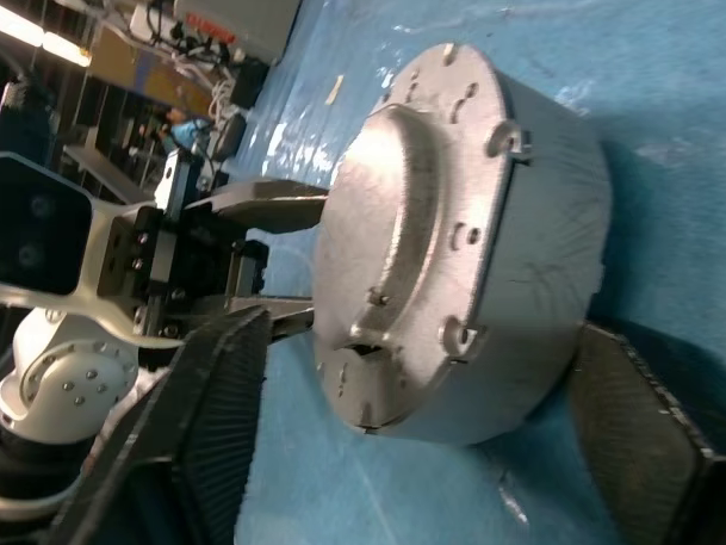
<question>What's the depth of the spot at column 451, row 400 in this frame?</question>
<answer>It's about 8.8 centimetres away.</answer>
<question>Compute the depth of the spot at column 501, row 453 in camera coordinates.</question>
<answer>The spot at column 501, row 453 sits about 11.2 centimetres away.</answer>
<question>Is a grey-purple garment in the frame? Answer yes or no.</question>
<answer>no</answer>
